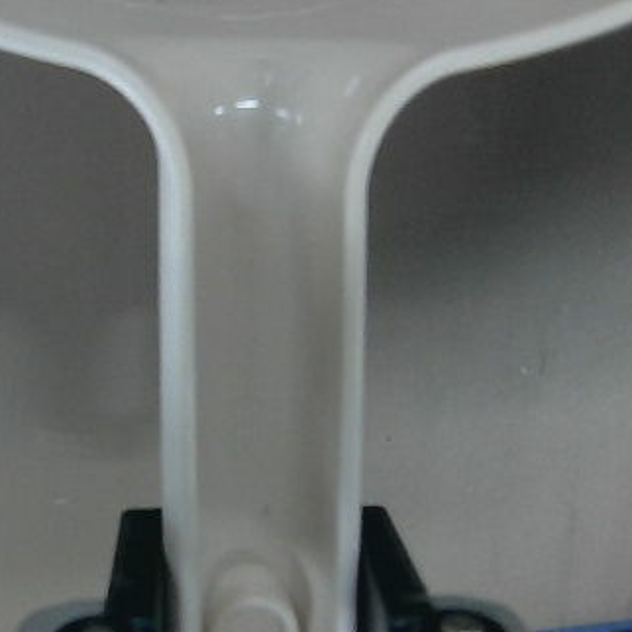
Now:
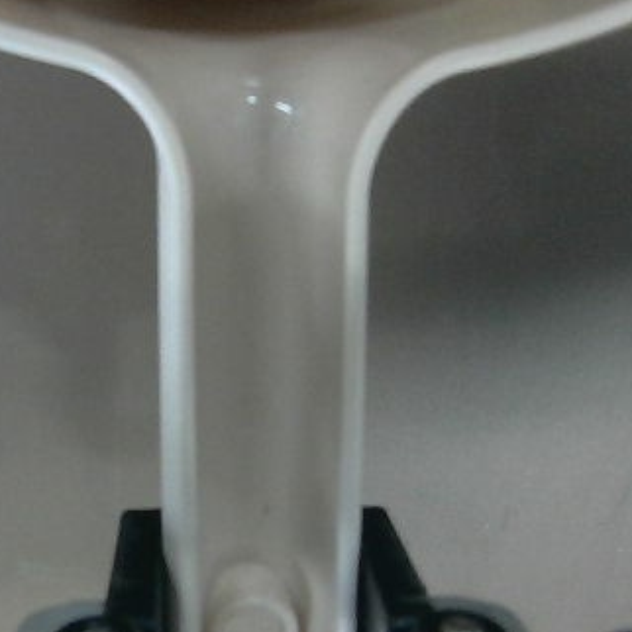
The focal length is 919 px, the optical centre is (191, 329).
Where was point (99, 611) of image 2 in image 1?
on the gripper
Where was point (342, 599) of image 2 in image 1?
moved
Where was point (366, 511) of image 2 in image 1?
on the gripper
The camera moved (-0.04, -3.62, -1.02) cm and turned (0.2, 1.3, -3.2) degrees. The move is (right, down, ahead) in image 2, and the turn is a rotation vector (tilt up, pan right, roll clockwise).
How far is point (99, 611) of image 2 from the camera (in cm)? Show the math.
Same point in image 1: it moves with the camera, so can't triangulate
Estimated depth ≈ 11.8 cm
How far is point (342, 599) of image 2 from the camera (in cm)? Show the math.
Same point in image 1: it moved, so can't triangulate
Estimated depth ≈ 14.2 cm
